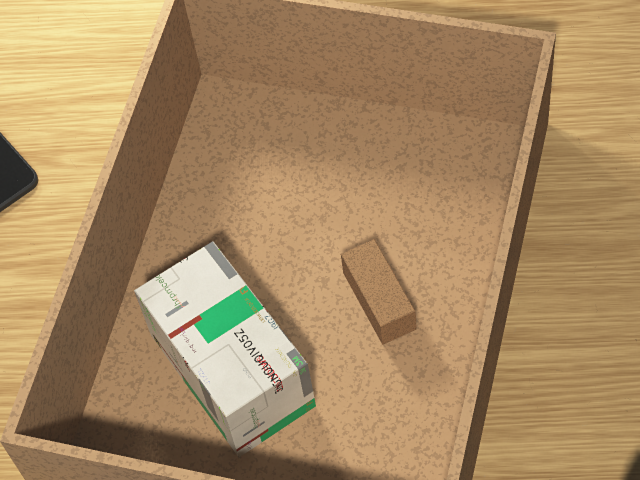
Operator: Check whether the distance from the camera to the box near (226, 348) exceeds 0.61 m.
Robot: Yes
Operator: How much distance separates the camera from the surface at (426, 381)? Answer in a sentence.
Robot: In this image, the depth of the surface at (426, 381) is roughly 1.15 m.
Operator: depth of the surface at (347, 95)
Answer in a sentence.
Robot: The distance between the lens and the surface at (347, 95) is 1.28 m.
Operator: How much distance separates the camera from the surface at (447, 309)? Answer in a sentence.
Robot: The surface at (447, 309) sits 1.18 m from the camera.
